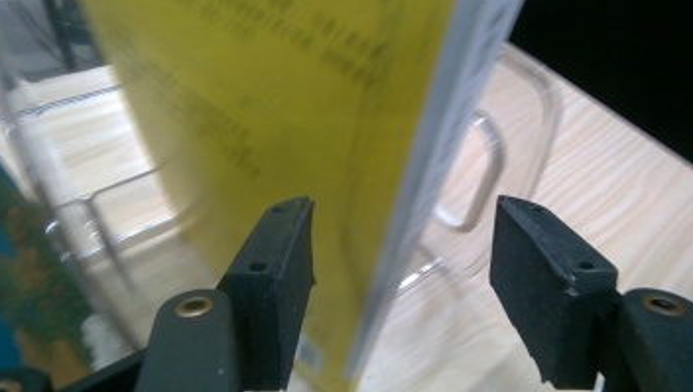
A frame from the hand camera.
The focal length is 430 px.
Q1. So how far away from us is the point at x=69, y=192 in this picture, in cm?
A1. Somewhere near 27.3 cm.

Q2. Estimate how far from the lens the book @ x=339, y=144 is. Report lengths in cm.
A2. About 10.1 cm from the camera.

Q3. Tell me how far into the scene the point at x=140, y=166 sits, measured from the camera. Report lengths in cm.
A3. About 29.5 cm from the camera.

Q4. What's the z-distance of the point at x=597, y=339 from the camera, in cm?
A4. Close to 7.1 cm.

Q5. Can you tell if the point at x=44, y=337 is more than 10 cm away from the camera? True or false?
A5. True

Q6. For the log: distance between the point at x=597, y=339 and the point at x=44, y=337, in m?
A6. They're about 0.185 m apart.

